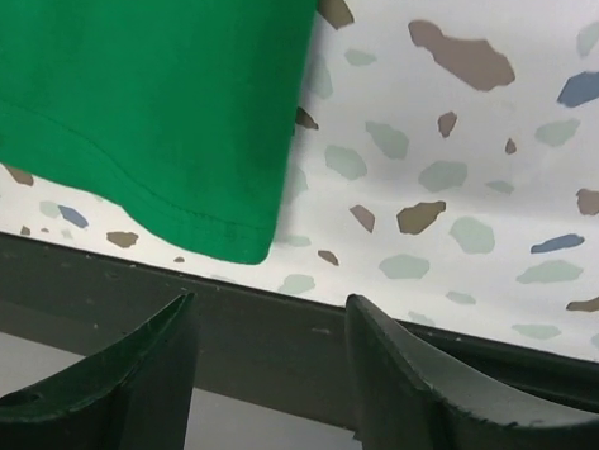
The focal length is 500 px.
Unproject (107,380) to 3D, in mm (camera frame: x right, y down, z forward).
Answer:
(-31, 25, 78)

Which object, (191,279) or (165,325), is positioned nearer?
(165,325)

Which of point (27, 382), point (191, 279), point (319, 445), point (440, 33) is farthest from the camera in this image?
point (27, 382)

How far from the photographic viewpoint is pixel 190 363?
12.6cm

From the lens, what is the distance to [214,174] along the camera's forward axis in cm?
18.0

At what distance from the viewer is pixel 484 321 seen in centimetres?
20.9

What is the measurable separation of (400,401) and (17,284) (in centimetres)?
28.1

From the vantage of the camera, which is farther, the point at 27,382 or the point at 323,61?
the point at 27,382

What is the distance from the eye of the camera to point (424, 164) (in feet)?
0.534

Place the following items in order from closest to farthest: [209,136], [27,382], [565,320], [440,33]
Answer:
[440,33] → [209,136] → [565,320] → [27,382]

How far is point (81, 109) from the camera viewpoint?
17.9 cm

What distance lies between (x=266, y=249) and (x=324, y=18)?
9.1cm

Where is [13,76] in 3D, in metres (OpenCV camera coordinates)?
(-0.104, -0.054, 0.177)

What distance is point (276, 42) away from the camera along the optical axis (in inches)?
5.59

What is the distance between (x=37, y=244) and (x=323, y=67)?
19.3 centimetres

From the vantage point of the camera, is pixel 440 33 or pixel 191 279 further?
pixel 191 279

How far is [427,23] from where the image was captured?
13.3 cm

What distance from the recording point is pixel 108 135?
184 mm

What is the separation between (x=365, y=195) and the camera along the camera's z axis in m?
0.179

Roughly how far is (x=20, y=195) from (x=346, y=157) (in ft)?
0.539

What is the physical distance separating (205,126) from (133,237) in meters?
0.088

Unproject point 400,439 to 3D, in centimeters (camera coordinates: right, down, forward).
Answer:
(1.7, 3.5, 8.2)

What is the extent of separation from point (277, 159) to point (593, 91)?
92 millimetres
